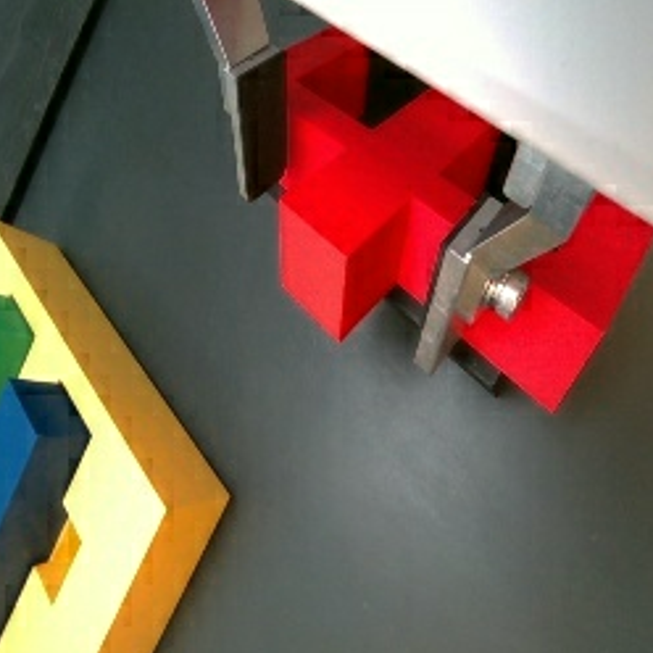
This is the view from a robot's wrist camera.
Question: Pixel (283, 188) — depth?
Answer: 7.6 inches

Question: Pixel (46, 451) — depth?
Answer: 7.7 inches

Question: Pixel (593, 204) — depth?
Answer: 5.6 inches

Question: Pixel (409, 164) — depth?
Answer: 5.9 inches

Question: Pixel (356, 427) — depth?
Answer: 8.4 inches

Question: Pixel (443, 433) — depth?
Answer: 7.7 inches

